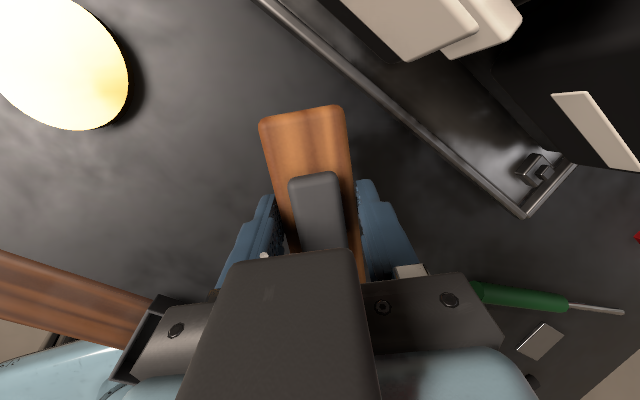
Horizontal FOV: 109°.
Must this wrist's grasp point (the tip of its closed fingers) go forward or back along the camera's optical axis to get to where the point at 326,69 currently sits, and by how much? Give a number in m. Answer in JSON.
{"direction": "forward", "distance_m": 0.037}

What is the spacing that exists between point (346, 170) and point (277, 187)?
0.042m

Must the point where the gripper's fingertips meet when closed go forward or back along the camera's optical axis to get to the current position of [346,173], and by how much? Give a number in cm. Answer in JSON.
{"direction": "back", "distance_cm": 2.1}

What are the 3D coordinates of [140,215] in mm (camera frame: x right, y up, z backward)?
(-163, -14, -209)

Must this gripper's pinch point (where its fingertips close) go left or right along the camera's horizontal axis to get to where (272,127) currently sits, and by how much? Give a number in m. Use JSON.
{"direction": "left", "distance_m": 0.025}

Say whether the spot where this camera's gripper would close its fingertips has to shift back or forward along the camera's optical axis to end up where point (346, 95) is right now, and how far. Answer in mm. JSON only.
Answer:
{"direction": "forward", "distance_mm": 46}

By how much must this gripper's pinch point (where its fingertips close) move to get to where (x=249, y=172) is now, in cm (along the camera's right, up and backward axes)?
(-6.4, 2.8, -5.4)

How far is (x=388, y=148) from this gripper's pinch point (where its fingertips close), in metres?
0.110

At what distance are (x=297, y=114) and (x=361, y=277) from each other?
0.385 feet

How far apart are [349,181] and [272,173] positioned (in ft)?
0.151

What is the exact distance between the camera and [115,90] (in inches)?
6.68

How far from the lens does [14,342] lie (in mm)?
991

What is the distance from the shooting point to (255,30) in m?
0.178

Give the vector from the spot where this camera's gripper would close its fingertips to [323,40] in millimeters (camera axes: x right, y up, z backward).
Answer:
(3, 114, -2)

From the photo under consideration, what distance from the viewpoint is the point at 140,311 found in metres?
0.236

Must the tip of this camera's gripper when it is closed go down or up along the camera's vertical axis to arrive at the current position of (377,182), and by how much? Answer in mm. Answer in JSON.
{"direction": "up", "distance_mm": 21}

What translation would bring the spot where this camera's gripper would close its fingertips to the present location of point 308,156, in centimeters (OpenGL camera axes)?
(-0.6, 2.8, 2.6)

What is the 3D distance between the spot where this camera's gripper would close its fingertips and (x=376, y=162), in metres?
0.100

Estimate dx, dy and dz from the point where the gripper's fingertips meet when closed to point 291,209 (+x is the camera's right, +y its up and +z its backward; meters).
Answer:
(-0.017, -0.003, 0.015)

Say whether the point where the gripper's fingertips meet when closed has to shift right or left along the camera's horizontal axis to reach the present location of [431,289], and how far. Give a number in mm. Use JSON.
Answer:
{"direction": "right", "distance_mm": 33}
